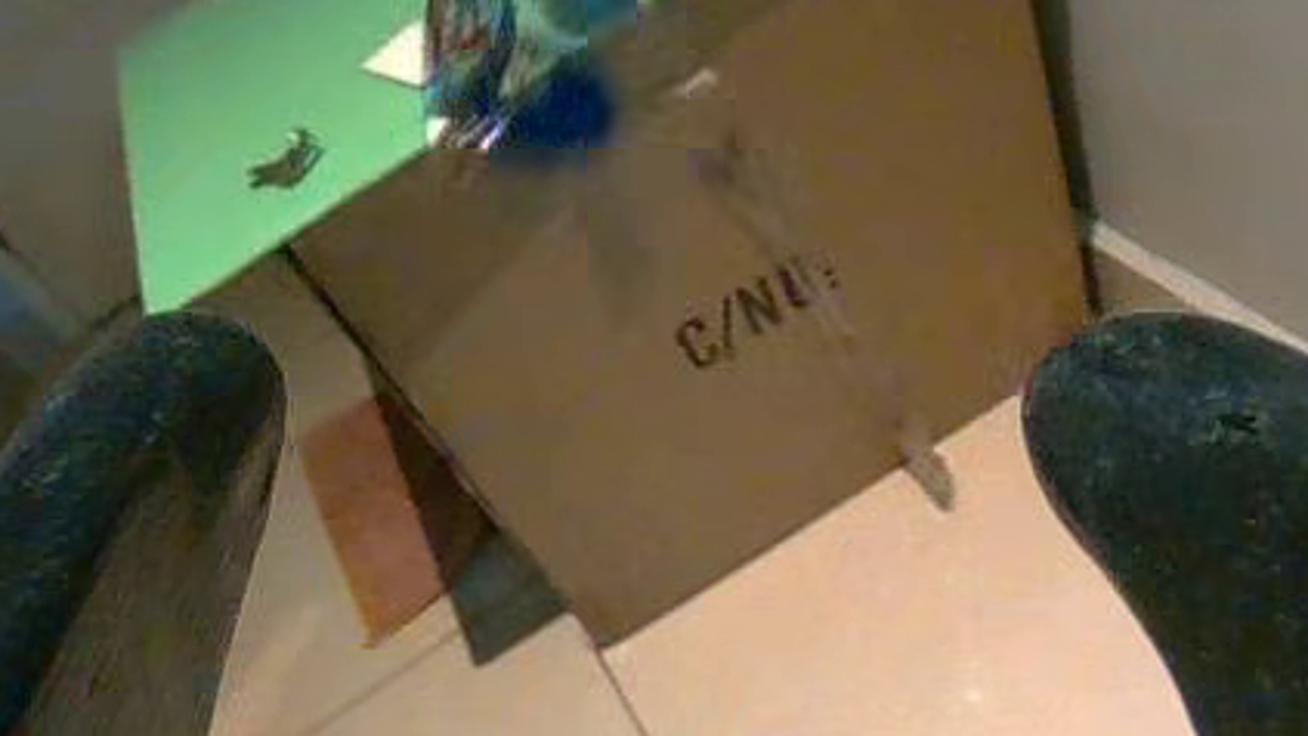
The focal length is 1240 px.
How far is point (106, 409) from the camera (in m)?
0.083
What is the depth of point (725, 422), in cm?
94.5
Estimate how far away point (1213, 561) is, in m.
0.081
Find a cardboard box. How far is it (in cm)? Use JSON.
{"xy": [672, 341], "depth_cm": 89.1}
